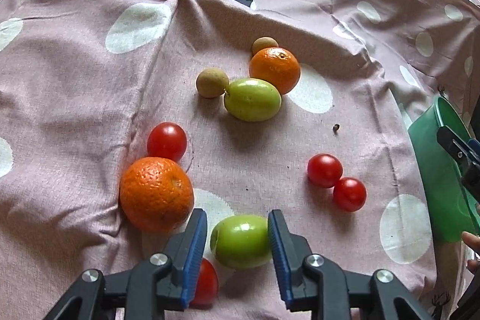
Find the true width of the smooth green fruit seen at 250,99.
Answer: It's about 0.044 m across.
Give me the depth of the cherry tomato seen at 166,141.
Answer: Depth: 0.136 m.
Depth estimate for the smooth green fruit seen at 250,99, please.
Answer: The smooth green fruit seen at 250,99 sits about 0.166 m away.
